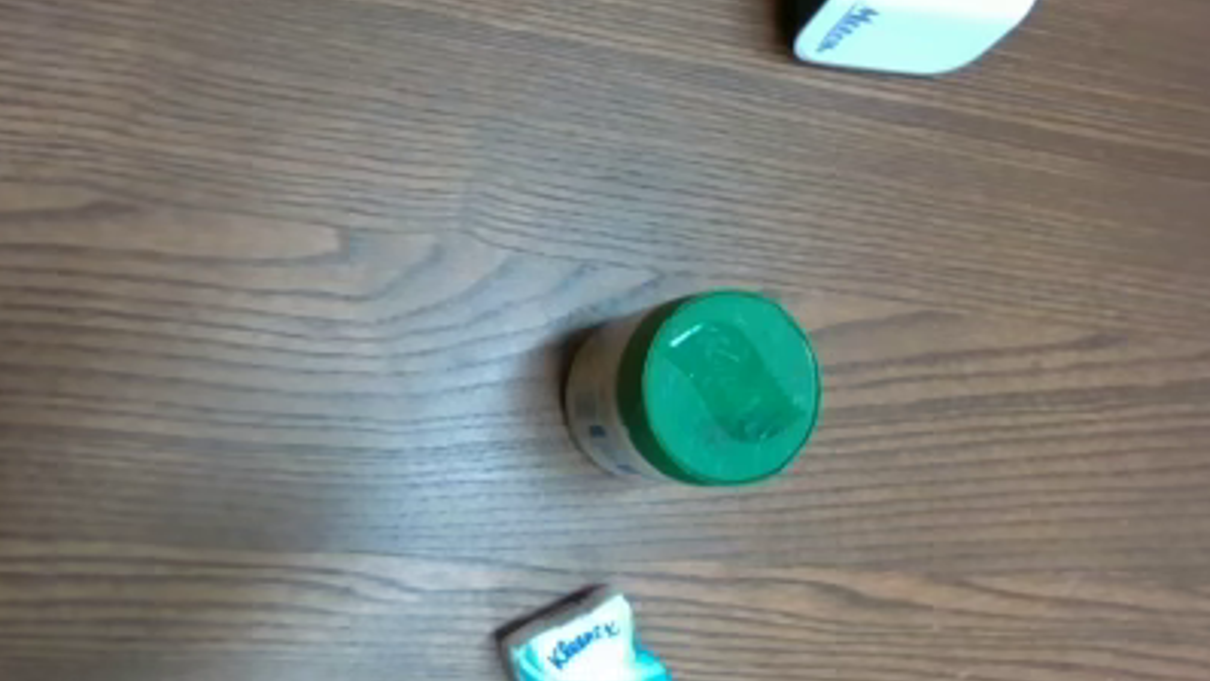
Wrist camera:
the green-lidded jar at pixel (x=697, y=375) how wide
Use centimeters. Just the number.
6.1
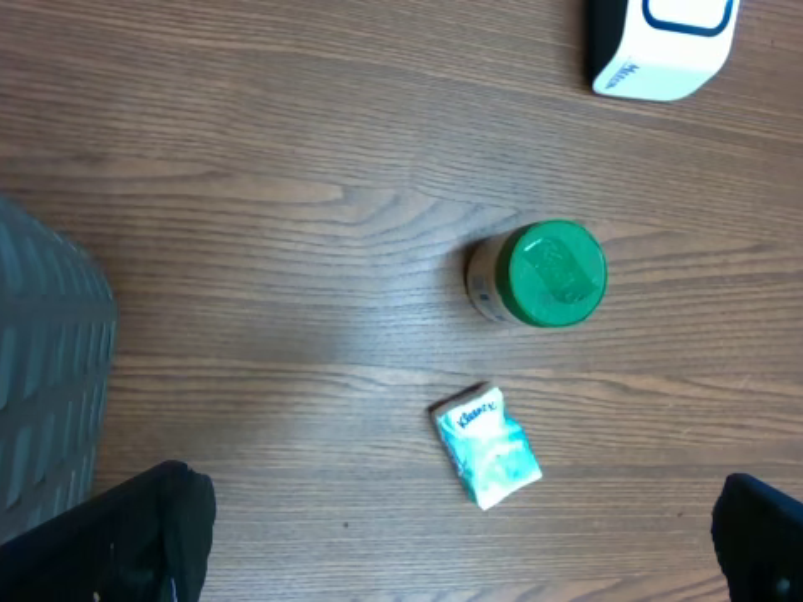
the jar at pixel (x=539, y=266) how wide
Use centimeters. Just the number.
6.1
